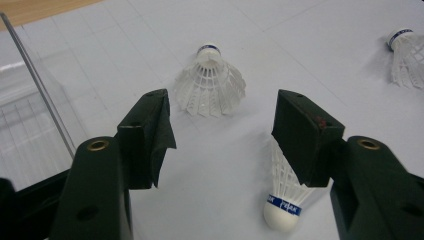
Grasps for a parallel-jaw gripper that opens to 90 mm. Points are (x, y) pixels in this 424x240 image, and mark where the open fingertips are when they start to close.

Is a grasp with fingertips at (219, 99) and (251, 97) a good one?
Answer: Yes

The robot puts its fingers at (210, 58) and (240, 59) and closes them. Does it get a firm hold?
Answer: No

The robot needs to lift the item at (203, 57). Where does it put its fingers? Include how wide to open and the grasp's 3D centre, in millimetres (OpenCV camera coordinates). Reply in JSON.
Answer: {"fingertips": [[173, 68], [251, 105]], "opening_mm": 88, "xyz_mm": [0, -34, 219]}

